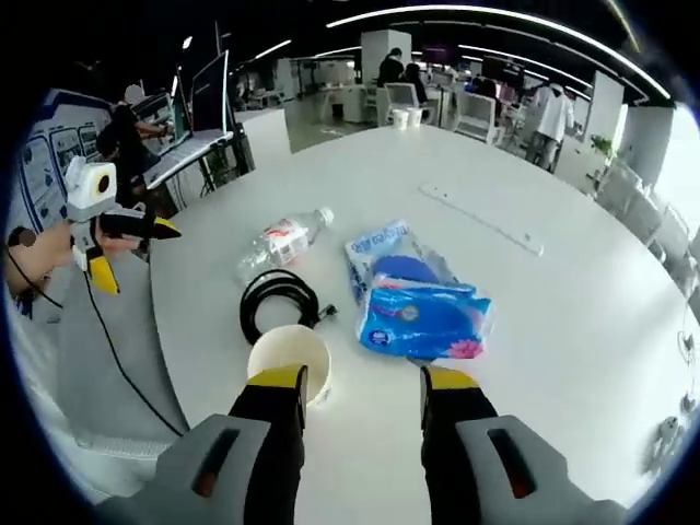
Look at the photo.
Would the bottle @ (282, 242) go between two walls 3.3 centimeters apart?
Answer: no
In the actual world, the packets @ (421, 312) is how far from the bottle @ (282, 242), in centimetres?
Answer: 20.3 centimeters
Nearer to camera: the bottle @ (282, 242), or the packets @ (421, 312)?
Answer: the packets
